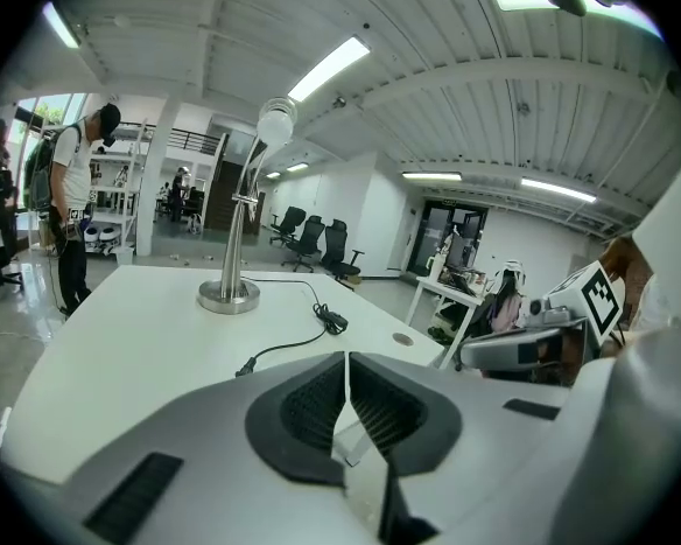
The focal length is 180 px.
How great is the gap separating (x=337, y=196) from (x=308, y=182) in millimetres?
1506

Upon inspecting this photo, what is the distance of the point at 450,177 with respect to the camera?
2.586m

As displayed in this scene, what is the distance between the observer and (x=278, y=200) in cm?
595.6

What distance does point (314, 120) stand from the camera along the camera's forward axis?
256.3 cm

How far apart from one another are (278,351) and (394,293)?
365.9 cm

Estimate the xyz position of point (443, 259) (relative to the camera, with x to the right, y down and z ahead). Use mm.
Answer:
(979, -119, 1522)

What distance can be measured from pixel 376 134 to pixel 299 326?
3548mm

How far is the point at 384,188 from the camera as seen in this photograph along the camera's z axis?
3608 millimetres

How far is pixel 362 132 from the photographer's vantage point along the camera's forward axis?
8.828 feet

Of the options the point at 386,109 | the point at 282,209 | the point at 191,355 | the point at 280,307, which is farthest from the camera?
the point at 282,209

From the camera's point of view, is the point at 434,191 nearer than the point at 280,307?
No

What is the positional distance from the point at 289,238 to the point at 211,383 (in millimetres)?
4074

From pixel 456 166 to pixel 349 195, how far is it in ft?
7.495

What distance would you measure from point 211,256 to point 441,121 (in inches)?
169.99

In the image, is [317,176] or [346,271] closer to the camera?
[346,271]

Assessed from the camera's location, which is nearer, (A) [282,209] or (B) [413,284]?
(B) [413,284]

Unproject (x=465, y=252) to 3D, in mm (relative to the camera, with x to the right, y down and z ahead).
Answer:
(1927, -299, 2353)

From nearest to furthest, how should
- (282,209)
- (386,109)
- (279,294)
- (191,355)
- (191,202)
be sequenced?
(191,355), (279,294), (386,109), (191,202), (282,209)

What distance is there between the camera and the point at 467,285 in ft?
4.491

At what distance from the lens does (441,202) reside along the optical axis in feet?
14.866

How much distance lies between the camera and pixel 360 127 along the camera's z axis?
100.27 inches

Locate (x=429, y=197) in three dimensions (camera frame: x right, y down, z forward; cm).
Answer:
(268.2, -224.5, 469.8)

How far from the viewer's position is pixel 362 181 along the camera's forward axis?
11.284ft
